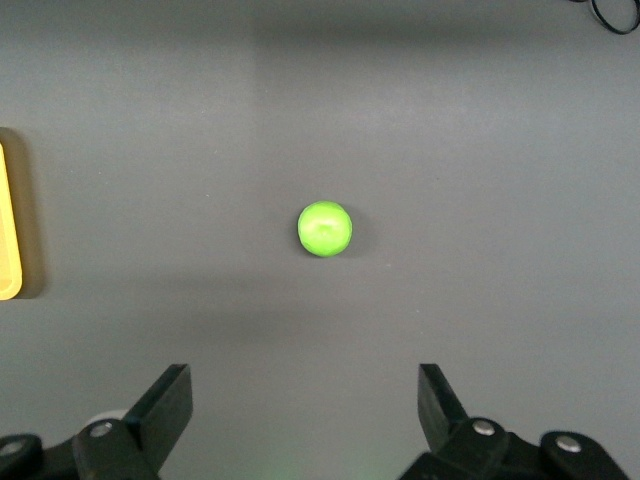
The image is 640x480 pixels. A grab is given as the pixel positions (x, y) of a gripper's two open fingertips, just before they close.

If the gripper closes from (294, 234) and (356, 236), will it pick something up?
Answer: Yes

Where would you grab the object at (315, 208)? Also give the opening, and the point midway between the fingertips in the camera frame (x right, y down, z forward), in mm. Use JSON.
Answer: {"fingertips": [[293, 224], [356, 233]], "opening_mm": 90, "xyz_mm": [4, -18, 548]}

